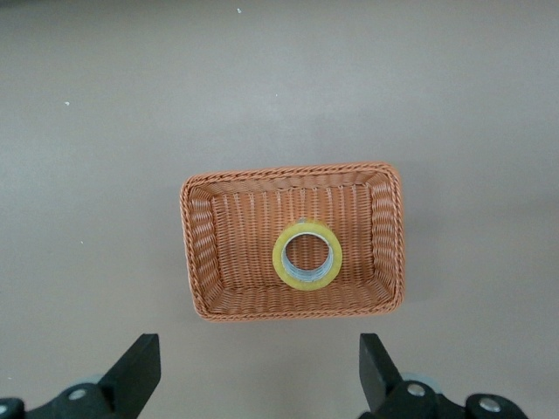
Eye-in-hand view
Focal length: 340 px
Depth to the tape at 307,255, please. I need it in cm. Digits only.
59.4
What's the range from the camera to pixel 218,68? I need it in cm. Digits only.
55.8
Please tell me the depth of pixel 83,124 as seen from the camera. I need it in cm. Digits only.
57.9
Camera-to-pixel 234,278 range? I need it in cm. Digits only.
60.4
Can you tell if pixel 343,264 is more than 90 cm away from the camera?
No
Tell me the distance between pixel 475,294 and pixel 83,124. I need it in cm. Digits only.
74.7
